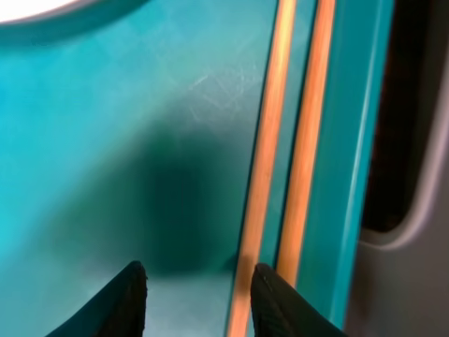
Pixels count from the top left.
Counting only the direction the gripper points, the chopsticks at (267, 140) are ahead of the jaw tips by 0.03 m.
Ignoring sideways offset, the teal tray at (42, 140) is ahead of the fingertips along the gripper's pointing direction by 0.03 m.
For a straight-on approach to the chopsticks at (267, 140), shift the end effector 0.03 m right and 0.03 m up.
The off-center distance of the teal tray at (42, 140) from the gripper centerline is 0.06 m left.
